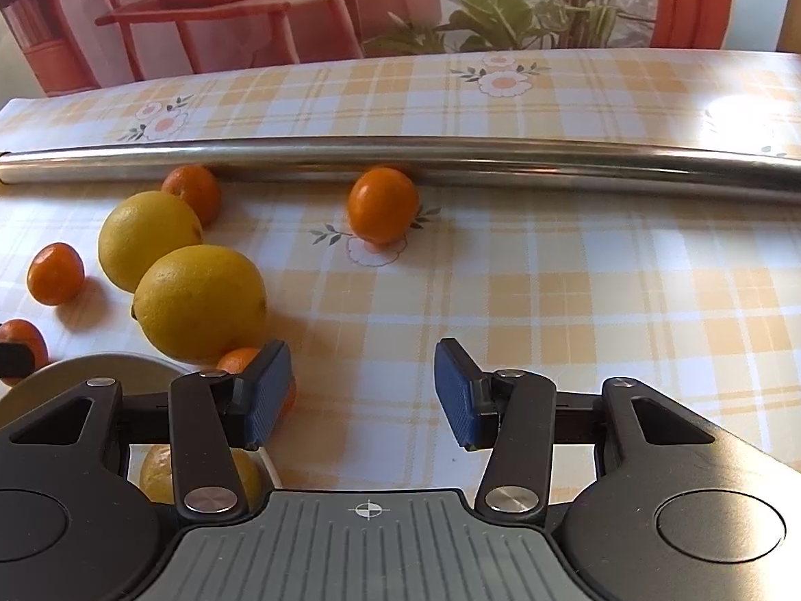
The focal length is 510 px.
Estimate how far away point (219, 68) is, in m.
0.790
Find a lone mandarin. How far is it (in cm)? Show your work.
Location: (384, 205)
Opposite edges: (361, 238), (404, 173)
Apparent size = sqrt((404 - 361)**2 + (238 - 173)**2) = 78 px
Real size ~ 3.9 cm
Depth = focal length * real size / apparent size = 510 * 3.9 / 78 = 25.5 cm
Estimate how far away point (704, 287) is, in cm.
21.0
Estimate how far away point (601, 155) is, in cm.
24.7
